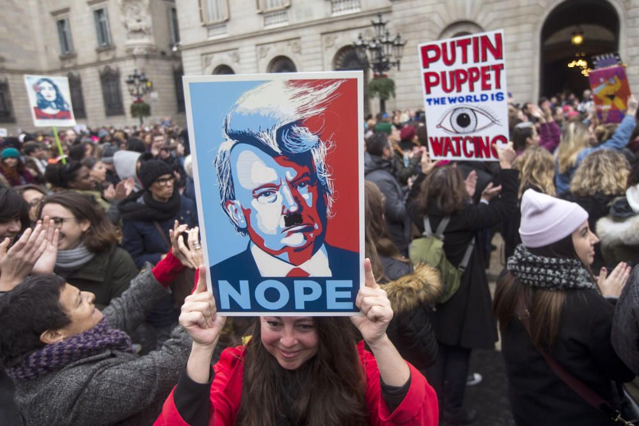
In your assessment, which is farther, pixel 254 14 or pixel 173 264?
pixel 254 14

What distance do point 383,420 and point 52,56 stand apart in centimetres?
3771

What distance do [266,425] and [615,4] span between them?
1572cm

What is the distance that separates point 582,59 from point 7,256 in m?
21.2

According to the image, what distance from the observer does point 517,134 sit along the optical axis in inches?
185

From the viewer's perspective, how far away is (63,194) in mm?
2625

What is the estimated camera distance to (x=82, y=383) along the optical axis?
55.6 inches

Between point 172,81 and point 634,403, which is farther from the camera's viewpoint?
point 172,81

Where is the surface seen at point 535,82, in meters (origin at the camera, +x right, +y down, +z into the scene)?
(7.06, -4.25, 13.73)

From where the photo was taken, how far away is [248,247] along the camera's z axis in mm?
1221

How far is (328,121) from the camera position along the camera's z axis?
110 centimetres

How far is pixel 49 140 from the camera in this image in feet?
45.5

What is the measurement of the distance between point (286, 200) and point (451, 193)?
1.83 metres

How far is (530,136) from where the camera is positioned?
4633mm

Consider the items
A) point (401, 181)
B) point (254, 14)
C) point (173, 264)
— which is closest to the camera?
point (173, 264)

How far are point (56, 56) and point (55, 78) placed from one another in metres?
30.3

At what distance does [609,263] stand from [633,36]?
13046 mm

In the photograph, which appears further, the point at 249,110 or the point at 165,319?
the point at 165,319

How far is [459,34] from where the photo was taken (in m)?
15.0

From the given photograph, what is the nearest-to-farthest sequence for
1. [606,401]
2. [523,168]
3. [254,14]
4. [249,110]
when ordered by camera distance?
[249,110] → [606,401] → [523,168] → [254,14]

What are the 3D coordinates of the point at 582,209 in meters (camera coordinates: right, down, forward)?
(1.18, -0.01, 1.89)

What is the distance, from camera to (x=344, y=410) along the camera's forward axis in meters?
1.29

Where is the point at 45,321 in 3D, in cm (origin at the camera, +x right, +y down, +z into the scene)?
(-95, 38, 146)
